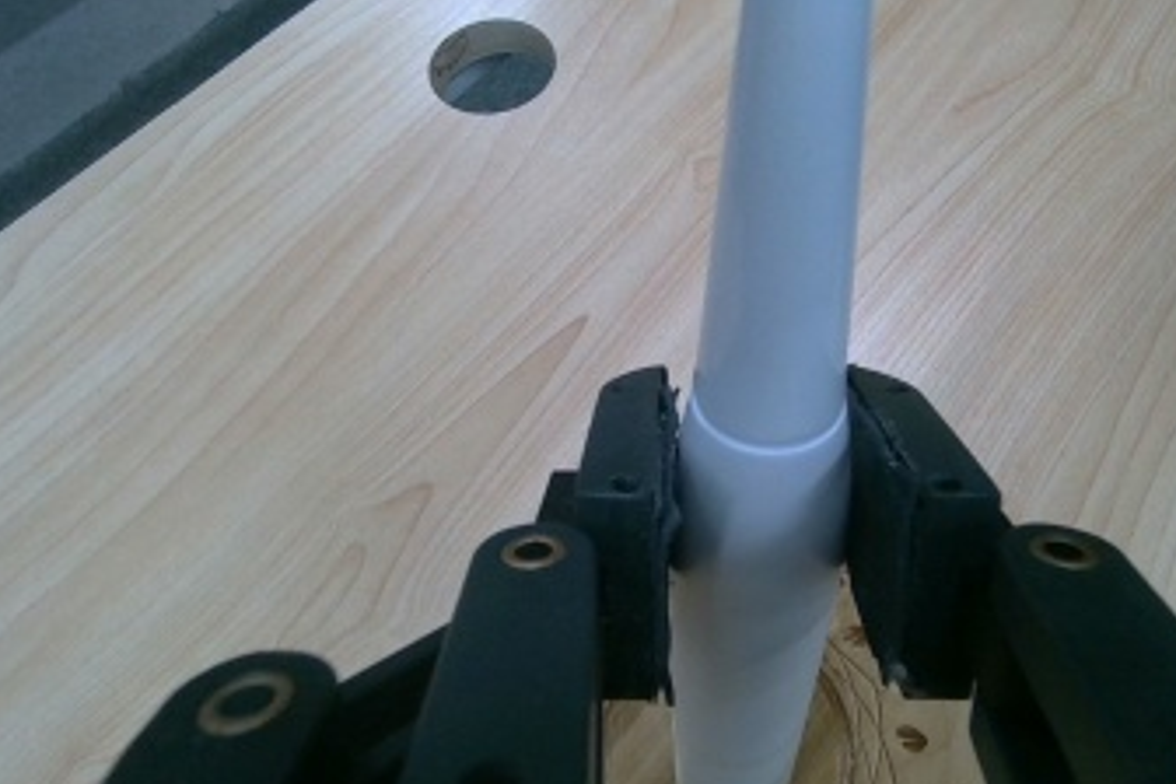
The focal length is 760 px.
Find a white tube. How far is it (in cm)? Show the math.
Pixel: (764, 481)
Opposite edges: (693, 383), (843, 392)
Apparent size = √((843 - 693)² + (392 - 383)²) = 150 px
Actual size ≈ 1.8 cm
Depth = focal length × actual size / apparent size = 760 × 1.8 / 150 = 9.1 cm
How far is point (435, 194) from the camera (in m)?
0.269
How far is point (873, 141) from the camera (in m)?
0.275
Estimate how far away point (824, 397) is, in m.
0.088
